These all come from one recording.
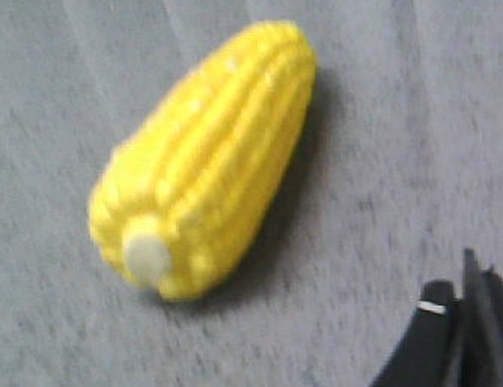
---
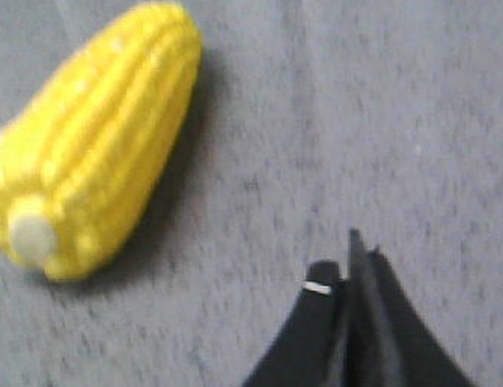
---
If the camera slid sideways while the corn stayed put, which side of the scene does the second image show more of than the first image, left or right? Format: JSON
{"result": "right"}

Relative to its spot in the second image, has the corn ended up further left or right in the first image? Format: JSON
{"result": "right"}

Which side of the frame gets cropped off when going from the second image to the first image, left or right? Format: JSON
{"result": "right"}

